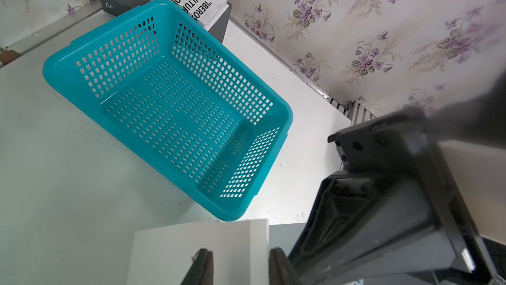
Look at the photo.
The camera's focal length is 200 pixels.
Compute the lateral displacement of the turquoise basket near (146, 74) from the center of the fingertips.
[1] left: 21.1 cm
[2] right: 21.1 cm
1
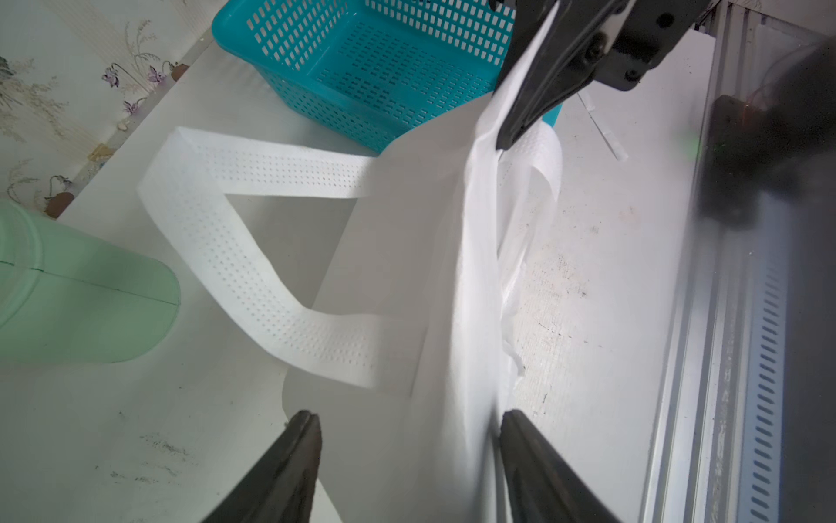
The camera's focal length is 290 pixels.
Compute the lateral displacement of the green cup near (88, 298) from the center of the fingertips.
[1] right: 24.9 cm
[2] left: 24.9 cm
2
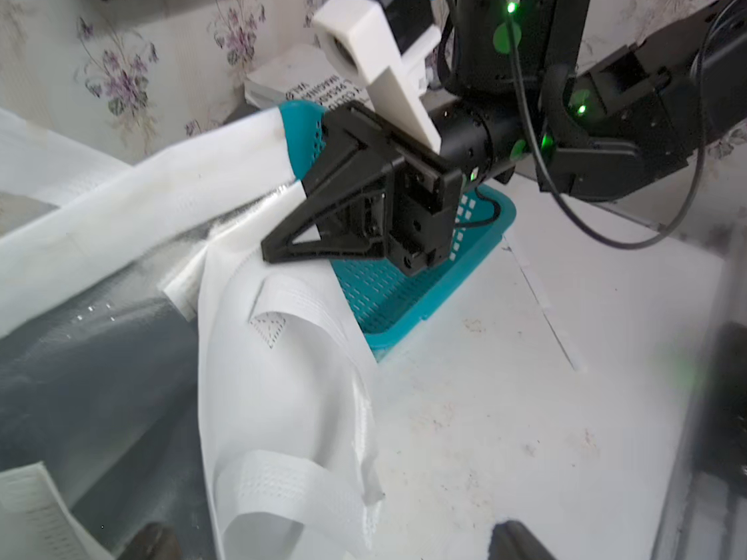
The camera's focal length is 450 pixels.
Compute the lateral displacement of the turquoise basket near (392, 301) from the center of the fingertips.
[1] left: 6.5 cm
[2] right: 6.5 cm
2
